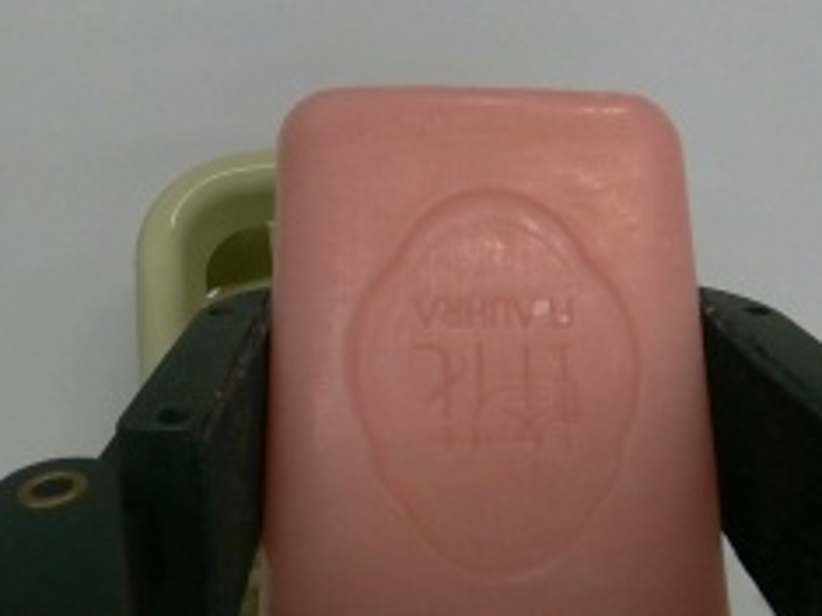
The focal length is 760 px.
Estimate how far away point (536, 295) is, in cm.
8.4
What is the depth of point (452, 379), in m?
0.081
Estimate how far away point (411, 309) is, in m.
0.083
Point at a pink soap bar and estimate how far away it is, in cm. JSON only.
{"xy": [494, 554], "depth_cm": 7.8}
